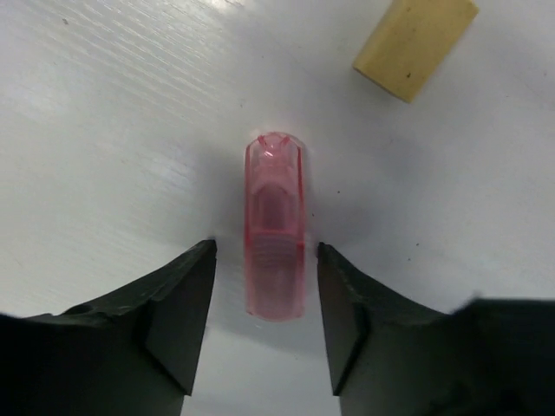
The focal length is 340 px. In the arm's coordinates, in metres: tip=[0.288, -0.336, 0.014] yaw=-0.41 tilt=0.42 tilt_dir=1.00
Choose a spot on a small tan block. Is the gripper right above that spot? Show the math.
Small tan block: pixel (417, 32)
Where the gripper would land: (263, 249)
Error right in the picture ≈ 0.048 m
Error up in the picture ≈ 0.084 m
Picture right, in the arm's axes = (cos(yaw), sin(yaw)) = (cos(-0.41), sin(-0.41)) = (0.917, -0.399)
Picture up, in the arm's axes = (-sin(yaw), cos(yaw)) = (0.399, 0.917)
Move = error right · picture right + error up · picture up = 0.048 · (0.917, -0.399) + 0.084 · (0.399, 0.917) = (0.078, 0.058) m
New position = tip + move = (0.288, -0.336) + (0.078, 0.058) = (0.366, -0.278) m
Length of the move = √(0.078² + 0.058²) = 0.097 m
Lined up (within 0.02 m)? 0.097 ≥ 0.02, so no
